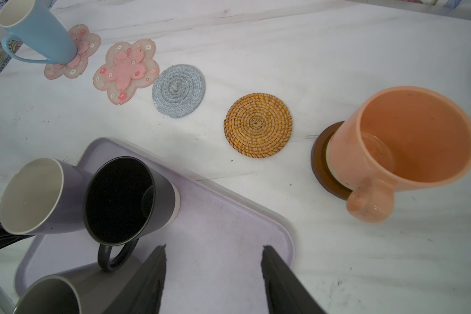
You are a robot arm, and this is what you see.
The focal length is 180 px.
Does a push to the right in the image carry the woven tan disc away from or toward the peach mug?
Toward.
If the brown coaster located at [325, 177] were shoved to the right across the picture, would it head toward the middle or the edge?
The edge.
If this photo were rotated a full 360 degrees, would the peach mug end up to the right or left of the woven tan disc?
Right.
